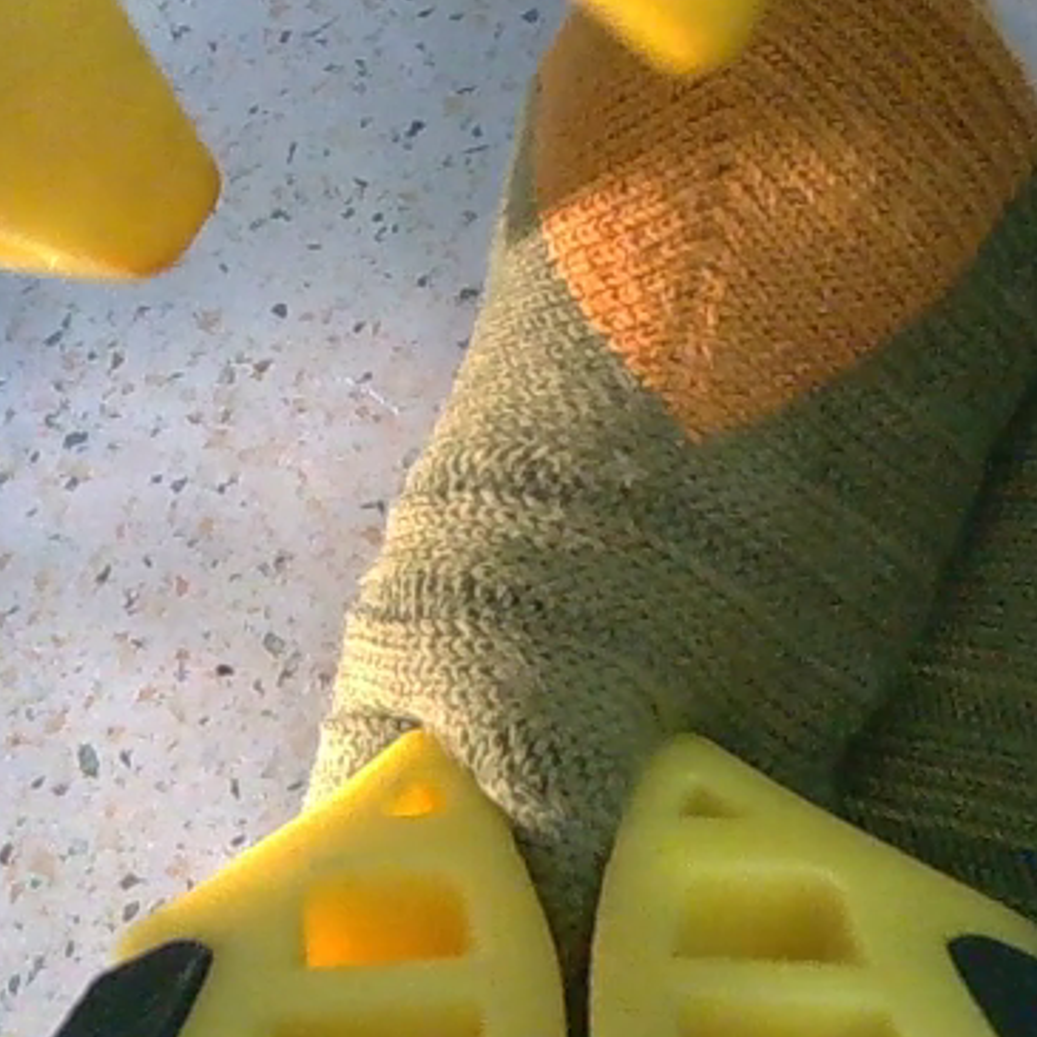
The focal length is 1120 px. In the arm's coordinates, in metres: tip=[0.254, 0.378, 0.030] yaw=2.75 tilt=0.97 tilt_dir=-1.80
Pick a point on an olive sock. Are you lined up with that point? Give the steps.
Olive sock: at (759, 421)
Where the gripper would land if it went straight down: (580, 816)
Error right in the picture: about 0.019 m
Error up in the picture: about 0.027 m
Picture right, in the arm's axes = (cos(yaw), sin(yaw)) = (cos(2.75), sin(2.75)) = (-0.924, 0.382)
Picture up, in the arm's axes = (-sin(yaw), cos(yaw)) = (-0.382, -0.924)
Move = error right * picture right + error up * picture up = 0.019 * (-0.924, 0.382) + 0.027 * (-0.382, -0.924) = (-0.028, -0.018) m
Target = tip + move = (0.254, 0.378) + (-0.028, -0.018) = (0.226, 0.360) m
Distance to move = sqrt((-0.028)^2 + (-0.018)^2) = 0.033 m
Lined up (within 0.02 m)? 0.033 >= 0.02, so no
